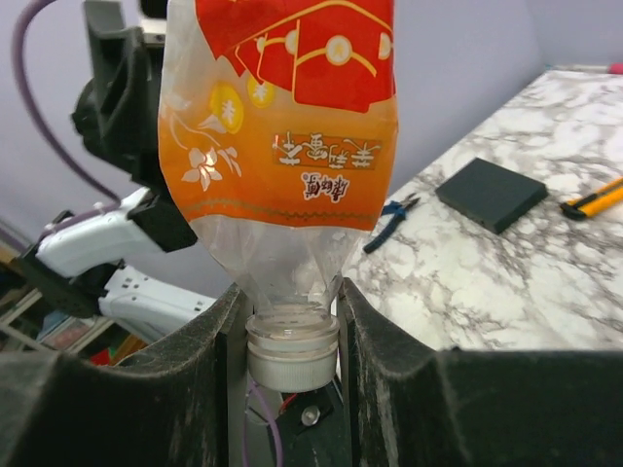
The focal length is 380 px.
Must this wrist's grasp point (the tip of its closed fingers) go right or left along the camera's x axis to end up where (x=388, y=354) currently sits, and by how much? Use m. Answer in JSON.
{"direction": "right", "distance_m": 0.020}

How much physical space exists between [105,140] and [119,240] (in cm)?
24.0

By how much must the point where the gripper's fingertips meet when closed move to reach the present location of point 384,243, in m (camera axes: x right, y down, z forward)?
(0.139, -0.005, 0.573)

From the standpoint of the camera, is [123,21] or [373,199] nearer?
[373,199]

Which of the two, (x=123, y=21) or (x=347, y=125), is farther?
(x=123, y=21)

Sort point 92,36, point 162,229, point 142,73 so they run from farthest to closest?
1. point 162,229
2. point 92,36
3. point 142,73

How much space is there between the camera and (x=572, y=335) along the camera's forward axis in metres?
0.429

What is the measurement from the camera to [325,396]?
1.841ft

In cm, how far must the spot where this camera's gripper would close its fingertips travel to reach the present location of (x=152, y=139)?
13.6

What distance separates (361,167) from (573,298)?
0.476 meters

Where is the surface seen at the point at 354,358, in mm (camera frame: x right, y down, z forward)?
(10, 30, 93)

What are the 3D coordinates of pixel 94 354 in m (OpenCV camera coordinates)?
(-1.368, 0.737, 2.352)

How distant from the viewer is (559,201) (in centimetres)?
56.0

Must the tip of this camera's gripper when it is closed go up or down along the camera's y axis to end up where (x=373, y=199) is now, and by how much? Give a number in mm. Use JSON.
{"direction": "up", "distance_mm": 29}

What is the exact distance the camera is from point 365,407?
0.077m

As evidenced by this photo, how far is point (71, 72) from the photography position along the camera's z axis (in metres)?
0.589

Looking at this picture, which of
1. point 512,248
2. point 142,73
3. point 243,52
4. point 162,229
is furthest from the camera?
point 512,248

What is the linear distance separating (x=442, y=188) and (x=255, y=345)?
64.5 cm

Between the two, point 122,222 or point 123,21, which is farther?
point 122,222

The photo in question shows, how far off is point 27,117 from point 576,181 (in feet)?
2.802

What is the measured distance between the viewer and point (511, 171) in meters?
0.621

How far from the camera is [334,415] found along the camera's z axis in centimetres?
53.1

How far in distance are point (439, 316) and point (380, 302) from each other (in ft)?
0.362

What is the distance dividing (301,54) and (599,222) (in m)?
0.565

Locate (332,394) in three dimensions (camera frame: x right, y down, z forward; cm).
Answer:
(2.6, 23.2, 55.7)

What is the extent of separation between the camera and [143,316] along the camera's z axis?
52.9cm

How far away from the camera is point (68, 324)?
218.4cm
